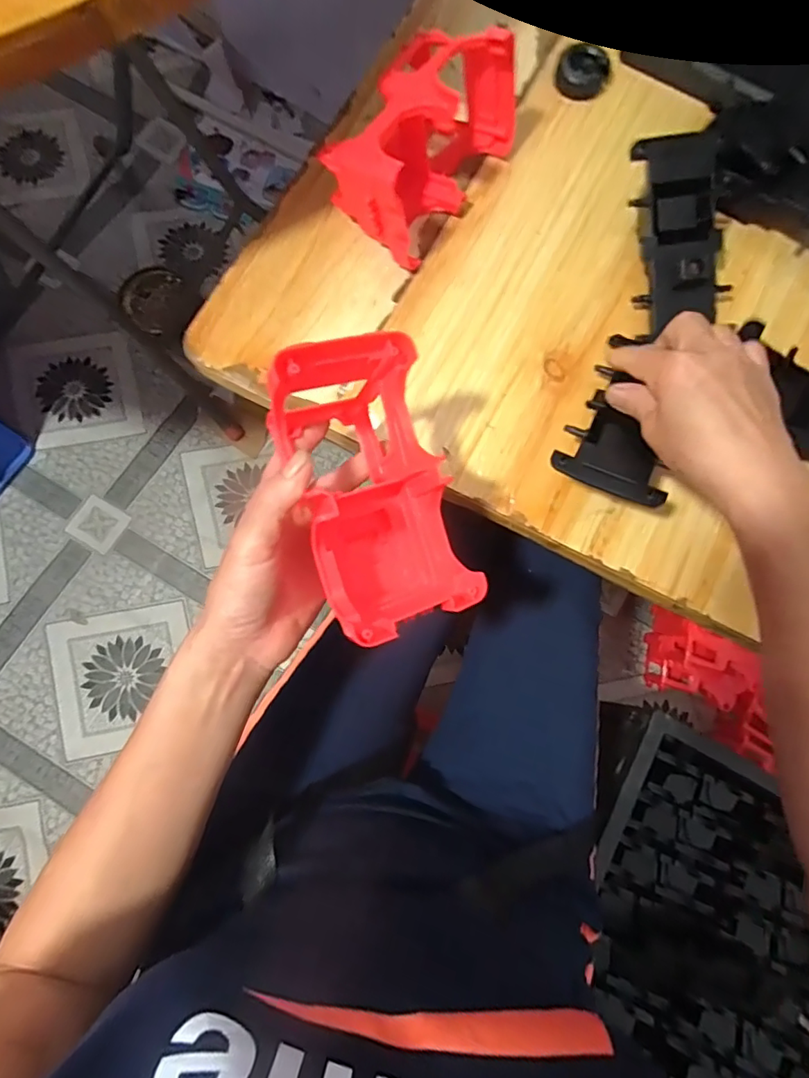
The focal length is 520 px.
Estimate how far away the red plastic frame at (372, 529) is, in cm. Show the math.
Opposite edges: (296, 344), (388, 642)
Actual size ~ 17.6 cm
Apparent size = sqrt((388 - 296)**2 + (642 - 344)**2) = 312 px
Distance = focal length * actual size / apparent size = 520 * 17.6 / 312 = 29.3 cm
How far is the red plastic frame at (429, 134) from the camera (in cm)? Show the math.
Opposite edges: (511, 31), (356, 224)
Actual size ~ 18.8 cm
Apparent size = sqrt((511 - 356)**2 + (224 - 31)**2) = 248 px
Distance = focal length * actual size / apparent size = 520 * 18.8 / 248 = 39.4 cm
